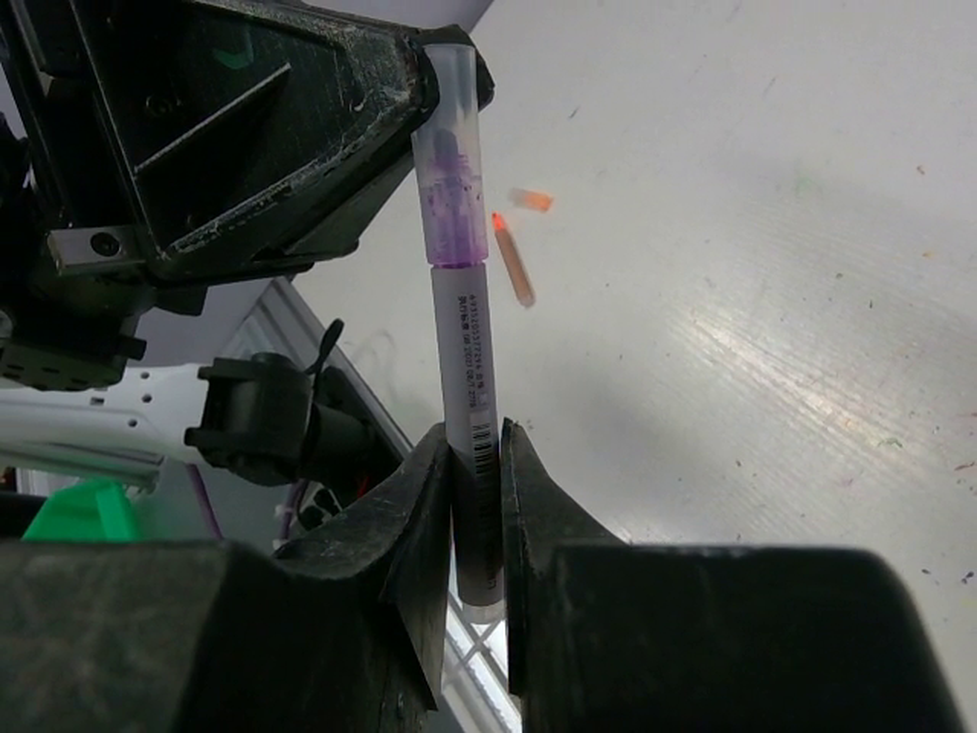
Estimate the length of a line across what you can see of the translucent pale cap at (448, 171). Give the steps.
Physical size: about 3.9 cm
Endpoints: (440, 44), (454, 265)
Apparent size = sqrt((454 - 440)^2 + (265 - 44)^2) = 221 px
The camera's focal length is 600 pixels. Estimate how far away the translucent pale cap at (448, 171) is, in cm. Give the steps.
Depth = focal length * physical size / apparent size = 600 * 3.9 / 221 = 10.6 cm
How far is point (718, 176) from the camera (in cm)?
42.4
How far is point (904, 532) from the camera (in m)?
0.296
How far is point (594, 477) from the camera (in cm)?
40.3
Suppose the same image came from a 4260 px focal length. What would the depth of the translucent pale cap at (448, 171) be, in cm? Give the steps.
Depth = focal length * physical size / apparent size = 4260 * 3.9 / 221 = 75.2 cm
